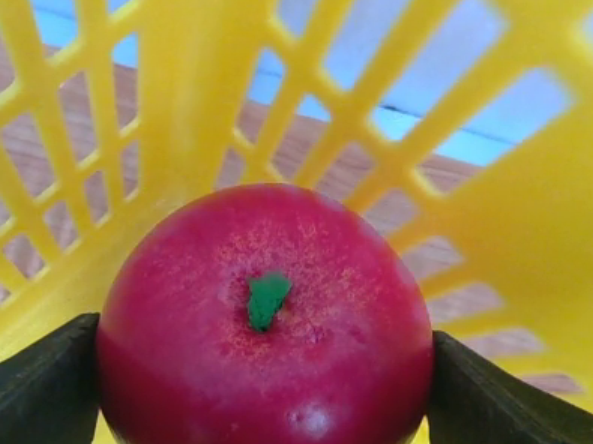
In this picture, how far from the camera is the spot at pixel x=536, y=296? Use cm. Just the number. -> 14.0
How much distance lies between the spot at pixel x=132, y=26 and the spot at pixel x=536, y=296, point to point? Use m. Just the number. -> 0.117
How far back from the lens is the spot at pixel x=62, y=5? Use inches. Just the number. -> 9.3
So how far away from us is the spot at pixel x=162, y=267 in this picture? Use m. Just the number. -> 0.116
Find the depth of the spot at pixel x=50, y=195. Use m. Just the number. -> 0.169
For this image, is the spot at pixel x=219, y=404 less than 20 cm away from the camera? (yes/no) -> Yes.
